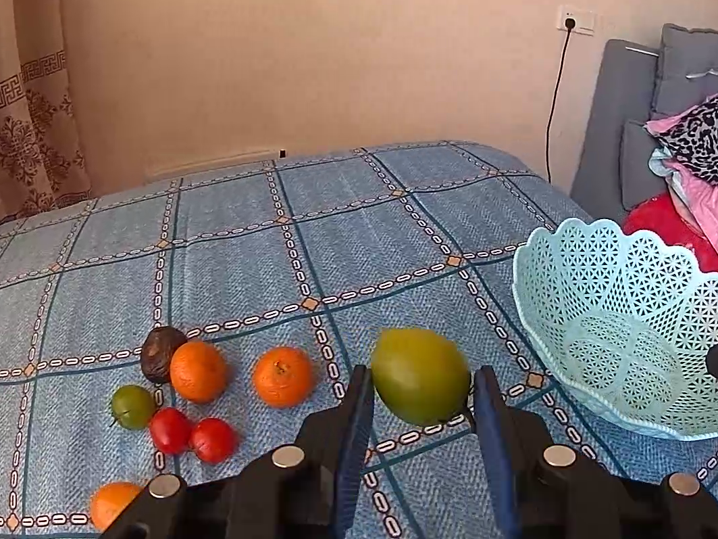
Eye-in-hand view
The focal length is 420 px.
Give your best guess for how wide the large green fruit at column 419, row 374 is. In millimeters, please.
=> 28 mm
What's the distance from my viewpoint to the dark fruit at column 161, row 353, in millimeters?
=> 238 mm
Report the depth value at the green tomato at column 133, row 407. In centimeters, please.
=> 20.4 cm
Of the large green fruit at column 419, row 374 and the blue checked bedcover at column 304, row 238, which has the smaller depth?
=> the large green fruit
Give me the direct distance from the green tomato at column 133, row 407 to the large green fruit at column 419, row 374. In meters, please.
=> 0.208 m
